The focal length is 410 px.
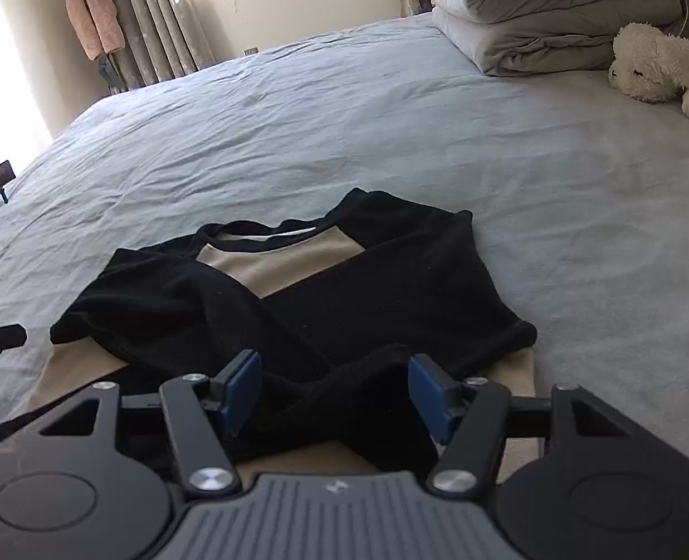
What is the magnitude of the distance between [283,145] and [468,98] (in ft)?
0.91

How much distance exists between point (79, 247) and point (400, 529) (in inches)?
23.49

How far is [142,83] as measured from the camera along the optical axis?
91.61 inches

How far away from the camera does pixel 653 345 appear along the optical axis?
0.20 m

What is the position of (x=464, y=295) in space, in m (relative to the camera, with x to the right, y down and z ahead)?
(0.078, 0.010, 0.264)

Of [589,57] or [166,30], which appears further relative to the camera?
[166,30]

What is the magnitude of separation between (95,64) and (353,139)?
2.64 m

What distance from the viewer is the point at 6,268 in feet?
1.75

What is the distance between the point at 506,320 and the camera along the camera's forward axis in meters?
0.24

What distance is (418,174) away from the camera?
0.41 meters

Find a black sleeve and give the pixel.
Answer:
(358, 392)

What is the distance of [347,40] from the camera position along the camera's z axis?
1.11 metres

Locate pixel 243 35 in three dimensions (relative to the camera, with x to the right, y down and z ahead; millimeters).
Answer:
(-636, -1537, 2239)

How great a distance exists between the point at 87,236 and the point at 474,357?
0.55 meters

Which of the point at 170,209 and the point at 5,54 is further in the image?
the point at 5,54

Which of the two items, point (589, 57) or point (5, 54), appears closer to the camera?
point (589, 57)

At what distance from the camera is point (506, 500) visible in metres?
0.05

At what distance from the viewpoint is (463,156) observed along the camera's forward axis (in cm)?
42.0
